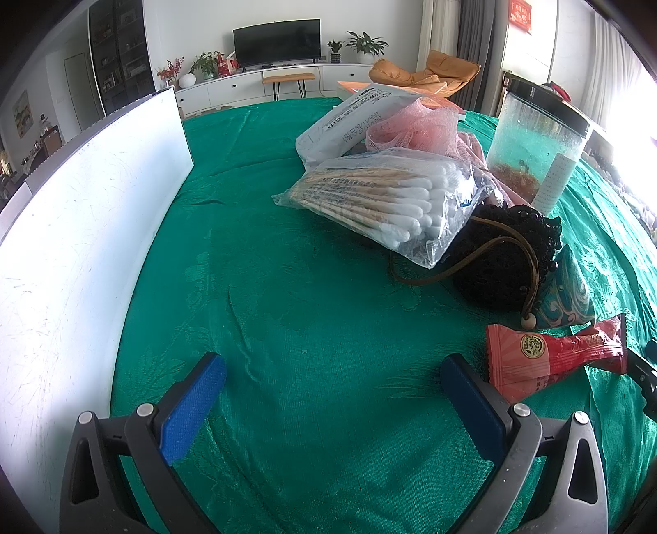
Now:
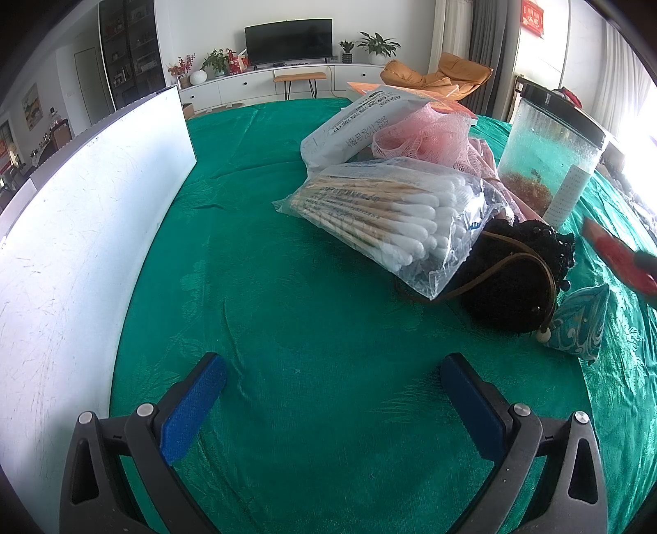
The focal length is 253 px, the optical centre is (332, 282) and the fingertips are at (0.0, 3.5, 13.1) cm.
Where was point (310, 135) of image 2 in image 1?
[305, 133]
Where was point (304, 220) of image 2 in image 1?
[303, 211]
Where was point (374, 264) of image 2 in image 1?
[373, 245]
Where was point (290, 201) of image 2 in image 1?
[289, 194]
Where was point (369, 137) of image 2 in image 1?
[363, 132]
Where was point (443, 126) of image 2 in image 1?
[432, 120]
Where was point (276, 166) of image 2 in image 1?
[272, 163]
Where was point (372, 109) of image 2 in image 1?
[364, 105]
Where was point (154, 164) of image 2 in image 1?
[149, 169]
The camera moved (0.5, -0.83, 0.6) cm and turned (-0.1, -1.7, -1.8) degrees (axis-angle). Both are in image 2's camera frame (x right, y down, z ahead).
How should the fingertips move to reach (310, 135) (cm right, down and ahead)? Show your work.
Match in image 1: (305, 133)
Lens distortion: too large to triangulate
Estimated depth ≈ 21.1 cm
Right of the camera ≈ -2.1 cm
Down from the camera ≈ -13.9 cm
From the fingertips = (right, down, depth) − fingertips = (-2.1, -13.9, 21.1) − (0.0, 3.5, 13.1) = (-2.1, -17.4, 8.0) cm
Between the fingers? no
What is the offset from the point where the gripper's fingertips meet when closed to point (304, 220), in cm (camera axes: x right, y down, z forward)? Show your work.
Match in image 1: (303, 211)
Lens distortion: small
With the camera's turn undone = (303, 211) rotated by (0.1, 1.7, 1.8) degrees = (313, 210)
Parallax in y = 210 − 220 = -10 px
Pixels from centre = 210 − 282 = -72 px
Depth = (focal length × move down − pixels from centre × move ahead) / parallax = (253 × (-0.83) − (-72) × 0.6) / (-10) = (-209.99 − (-43.2)) / (-10) = -166.79 / (-10) = 16.7 cm
Right of the camera = (x − centre x) × depth / focal length = (304 − 332) × 16.7 / 253 = -1.8 cm
Down from the camera = (y − centre y) × depth / focal length = (220 − 282) × 16.7 / 253 = -4.1 cm
From the fingertips = (right, down, depth) − fingertips = (-1.8, -4.1, 16.7) − (0.0, 3.5, 13.1) = (-1.8, -7.6, 3.6) cm
Between the fingers? no
